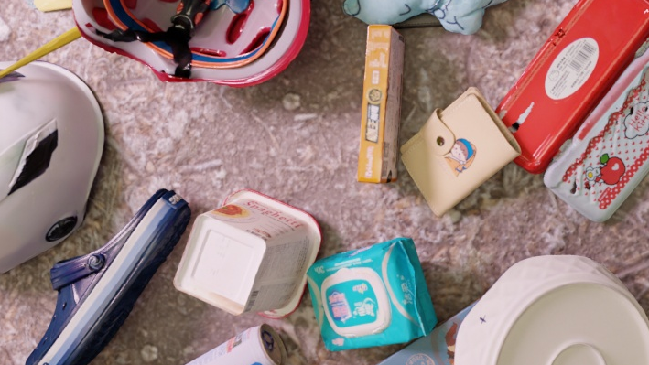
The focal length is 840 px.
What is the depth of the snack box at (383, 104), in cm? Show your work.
Edge pixels: (385, 25), (376, 183)
True size: about 15.8 cm
Apparent size = sqrt((385 - 376)^2 + (183 - 25)^2) = 158 px
Distance from the camera = focal length * true size / apparent size = 840 * 15.8 / 158 = 84.0 cm
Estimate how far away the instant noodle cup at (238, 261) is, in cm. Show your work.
Edge pixels: (189, 235), (306, 281)
True size: about 12.4 cm
Apparent size = sqrt((306 - 189)^2 + (281 - 235)^2) = 126 px
Distance from the camera = focal length * true size / apparent size = 840 * 12.4 / 126 = 82.7 cm
